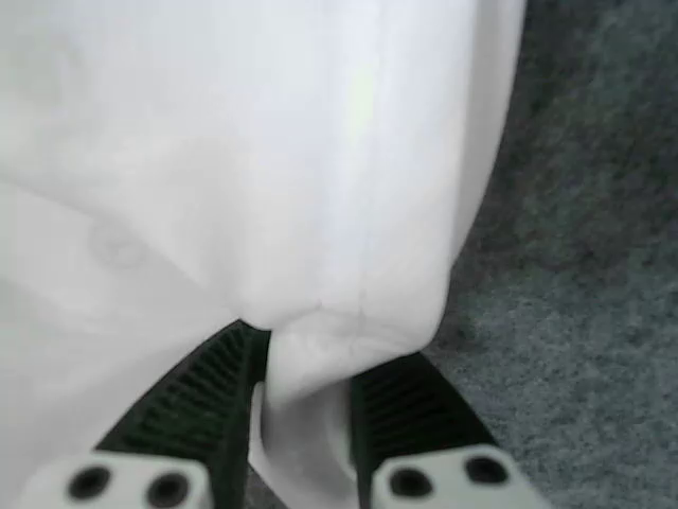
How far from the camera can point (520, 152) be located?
0.287 ft

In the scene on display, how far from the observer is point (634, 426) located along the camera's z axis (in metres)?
0.12

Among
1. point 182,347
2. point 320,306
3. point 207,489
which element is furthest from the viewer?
point 182,347

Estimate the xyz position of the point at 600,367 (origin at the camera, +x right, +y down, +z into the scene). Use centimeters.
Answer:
(6.2, 2.7, 11.2)

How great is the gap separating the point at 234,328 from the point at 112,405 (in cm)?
5.8

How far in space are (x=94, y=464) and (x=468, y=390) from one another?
0.269 ft

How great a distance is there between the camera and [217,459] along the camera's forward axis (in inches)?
3.16

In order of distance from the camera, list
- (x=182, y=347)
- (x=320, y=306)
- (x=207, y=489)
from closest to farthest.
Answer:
(x=207, y=489)
(x=320, y=306)
(x=182, y=347)

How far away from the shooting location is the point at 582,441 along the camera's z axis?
0.13m

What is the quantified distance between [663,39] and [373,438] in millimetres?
82

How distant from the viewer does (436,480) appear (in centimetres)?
7.4

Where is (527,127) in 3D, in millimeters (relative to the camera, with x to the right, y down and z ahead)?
(34, -21, 85)

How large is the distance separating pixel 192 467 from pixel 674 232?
9.8 cm

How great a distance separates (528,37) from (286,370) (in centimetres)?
8.0

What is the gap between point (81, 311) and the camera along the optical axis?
14.0 centimetres

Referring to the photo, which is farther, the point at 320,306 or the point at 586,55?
the point at 320,306

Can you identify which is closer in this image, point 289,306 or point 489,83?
point 489,83

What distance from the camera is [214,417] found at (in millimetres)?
89

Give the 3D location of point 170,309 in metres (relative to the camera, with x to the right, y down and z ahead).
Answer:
(-0.046, 0.017, 0.137)

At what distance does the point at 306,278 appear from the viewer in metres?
0.12

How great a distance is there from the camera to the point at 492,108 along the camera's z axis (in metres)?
0.09

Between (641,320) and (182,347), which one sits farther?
(182,347)

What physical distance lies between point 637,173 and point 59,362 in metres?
0.16
